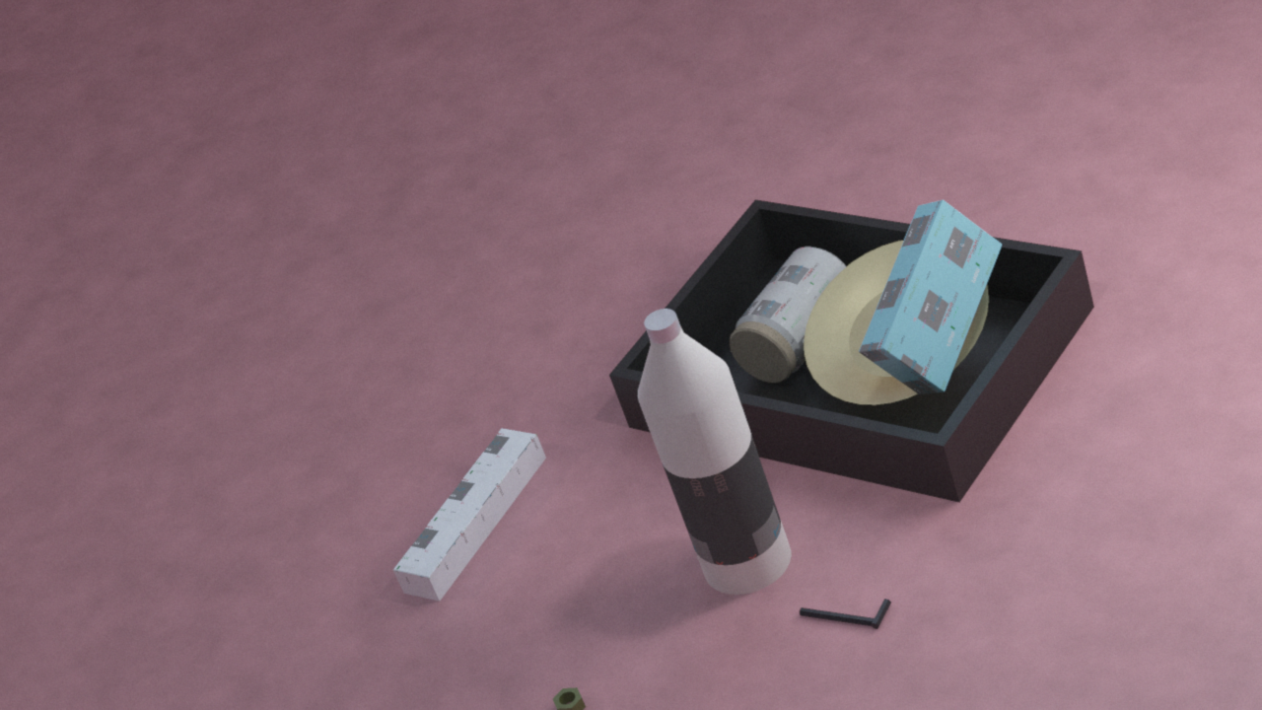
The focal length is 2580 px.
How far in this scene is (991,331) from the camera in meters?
2.669

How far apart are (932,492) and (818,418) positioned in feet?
0.433

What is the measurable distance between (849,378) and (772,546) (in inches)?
9.49

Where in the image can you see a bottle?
[711,461]

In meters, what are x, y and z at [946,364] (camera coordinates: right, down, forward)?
(0.309, 0.009, 2.527)

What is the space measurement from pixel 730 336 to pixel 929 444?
39.0cm

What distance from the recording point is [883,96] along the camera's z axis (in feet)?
10.049

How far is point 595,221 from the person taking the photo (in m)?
3.035

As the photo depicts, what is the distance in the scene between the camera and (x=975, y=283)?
2.558 m

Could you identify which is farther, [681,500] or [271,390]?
[271,390]

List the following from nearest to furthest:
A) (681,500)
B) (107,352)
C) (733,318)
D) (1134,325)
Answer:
(681,500) → (1134,325) → (733,318) → (107,352)

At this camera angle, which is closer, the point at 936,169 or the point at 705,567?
the point at 705,567

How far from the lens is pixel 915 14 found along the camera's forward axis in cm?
318.1

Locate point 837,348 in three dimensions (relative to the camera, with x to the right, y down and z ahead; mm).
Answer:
(212, -7, 2653)

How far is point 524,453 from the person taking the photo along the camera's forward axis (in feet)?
8.818

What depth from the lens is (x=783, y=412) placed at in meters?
2.553

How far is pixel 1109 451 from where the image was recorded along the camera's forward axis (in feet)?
8.159

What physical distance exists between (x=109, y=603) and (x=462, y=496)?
0.409 metres

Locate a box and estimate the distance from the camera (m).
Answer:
[931, 298], 2.525 m
